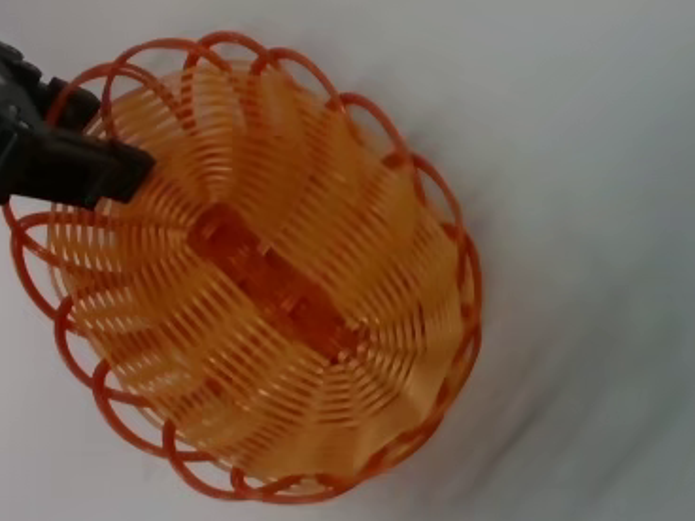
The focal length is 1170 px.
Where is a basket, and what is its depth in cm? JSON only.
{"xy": [276, 304], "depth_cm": 33.0}
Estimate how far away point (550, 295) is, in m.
0.351
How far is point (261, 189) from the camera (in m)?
0.335
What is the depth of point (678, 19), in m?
0.349
